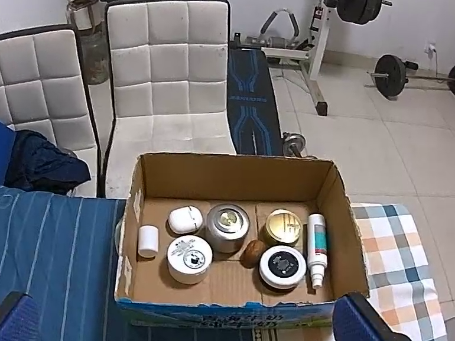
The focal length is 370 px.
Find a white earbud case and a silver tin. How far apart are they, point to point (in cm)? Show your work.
White earbud case: at (184, 220), depth: about 63.4 cm
Silver tin: at (228, 227), depth: about 59.3 cm
Offset across the image: about 7.3 cm
Depth offset = 63.4 - 59.3 = 4.1 cm
Distance = sqrt(offset across the image^2 + depth offset^2) = sqrt(7.3^2 + 4.1^2) = 8.4 cm
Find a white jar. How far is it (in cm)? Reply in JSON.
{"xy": [189, 259], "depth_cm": 57.8}
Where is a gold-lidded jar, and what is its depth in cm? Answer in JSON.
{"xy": [283, 227], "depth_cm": 60.2}
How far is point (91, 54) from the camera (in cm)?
212.5
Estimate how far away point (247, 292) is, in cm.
58.2
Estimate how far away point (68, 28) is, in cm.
99.2
